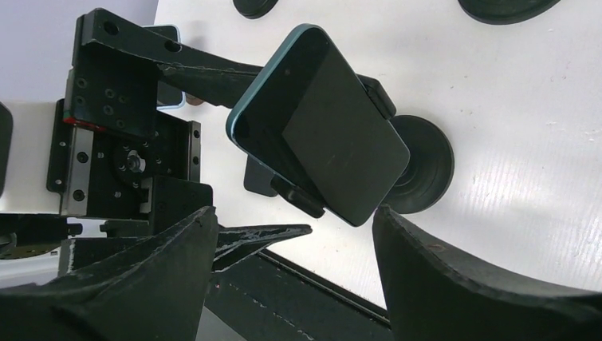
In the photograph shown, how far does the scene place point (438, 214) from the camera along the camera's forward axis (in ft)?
1.211

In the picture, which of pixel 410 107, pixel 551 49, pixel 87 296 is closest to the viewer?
pixel 87 296

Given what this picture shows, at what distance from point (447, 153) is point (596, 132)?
0.122 m

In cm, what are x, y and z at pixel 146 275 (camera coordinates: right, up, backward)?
(-3.7, -2.5, -8.1)

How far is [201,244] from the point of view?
11.9 cm

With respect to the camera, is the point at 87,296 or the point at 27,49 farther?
the point at 27,49

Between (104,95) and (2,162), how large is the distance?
56 mm

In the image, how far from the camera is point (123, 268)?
84mm

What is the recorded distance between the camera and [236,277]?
55.1 centimetres

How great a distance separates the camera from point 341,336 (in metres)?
0.429

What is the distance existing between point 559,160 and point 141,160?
0.347 metres

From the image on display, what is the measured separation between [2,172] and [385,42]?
39.2cm

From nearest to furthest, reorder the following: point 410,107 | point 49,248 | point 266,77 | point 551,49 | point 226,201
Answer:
point 266,77
point 49,248
point 551,49
point 410,107
point 226,201

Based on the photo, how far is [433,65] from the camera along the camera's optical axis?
15.17 inches

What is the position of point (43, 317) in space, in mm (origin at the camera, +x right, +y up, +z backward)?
(-36, -20, -47)

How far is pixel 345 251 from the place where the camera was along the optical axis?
0.434 m

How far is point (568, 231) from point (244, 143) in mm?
304

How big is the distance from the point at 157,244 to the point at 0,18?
81.2 centimetres

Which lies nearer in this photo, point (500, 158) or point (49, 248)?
point (49, 248)

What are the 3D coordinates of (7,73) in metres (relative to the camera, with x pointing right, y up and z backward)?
(-0.579, 0.192, -0.670)

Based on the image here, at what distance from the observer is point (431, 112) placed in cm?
38.2

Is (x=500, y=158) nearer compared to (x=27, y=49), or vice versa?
(x=500, y=158)

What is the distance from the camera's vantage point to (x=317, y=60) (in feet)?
0.573
